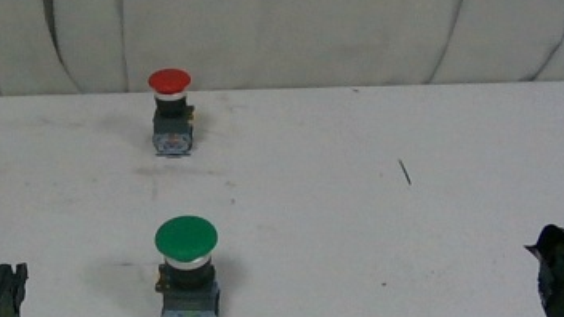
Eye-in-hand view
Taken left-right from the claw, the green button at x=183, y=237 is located 2.1 cm to the left.
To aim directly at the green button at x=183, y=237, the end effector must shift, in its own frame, down.
